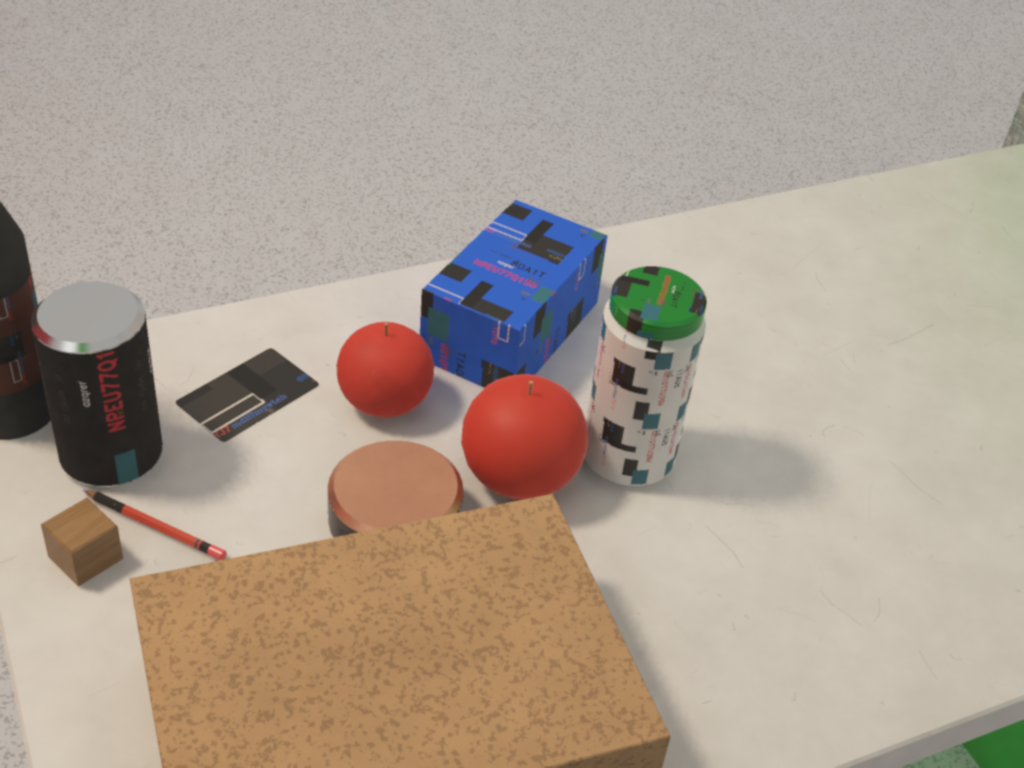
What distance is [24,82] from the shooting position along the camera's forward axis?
2.530m

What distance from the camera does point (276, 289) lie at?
2139 millimetres

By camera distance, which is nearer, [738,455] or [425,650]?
[425,650]

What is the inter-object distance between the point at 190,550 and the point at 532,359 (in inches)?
10.83

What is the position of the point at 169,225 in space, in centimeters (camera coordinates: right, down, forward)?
(-56.5, -26.1, 224.0)

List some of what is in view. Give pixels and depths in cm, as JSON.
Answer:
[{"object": "box", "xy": [512, 295], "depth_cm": 94.6}, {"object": "block", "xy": [82, 541], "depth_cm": 79.8}]

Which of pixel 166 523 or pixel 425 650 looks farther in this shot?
pixel 166 523

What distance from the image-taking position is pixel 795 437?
3.145 ft

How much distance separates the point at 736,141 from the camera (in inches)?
101.38

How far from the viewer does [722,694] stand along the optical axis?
0.792 metres

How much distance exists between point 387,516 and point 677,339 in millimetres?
206

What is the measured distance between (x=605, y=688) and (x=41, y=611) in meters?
0.339

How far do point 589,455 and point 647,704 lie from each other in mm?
242

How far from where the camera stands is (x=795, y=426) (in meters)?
0.967

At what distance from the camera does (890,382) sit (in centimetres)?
101.1

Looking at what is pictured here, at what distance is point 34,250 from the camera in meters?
2.164

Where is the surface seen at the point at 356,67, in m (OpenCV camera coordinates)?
(-0.305, -0.621, 2.666)

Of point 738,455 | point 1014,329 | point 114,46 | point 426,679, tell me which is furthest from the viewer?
point 114,46
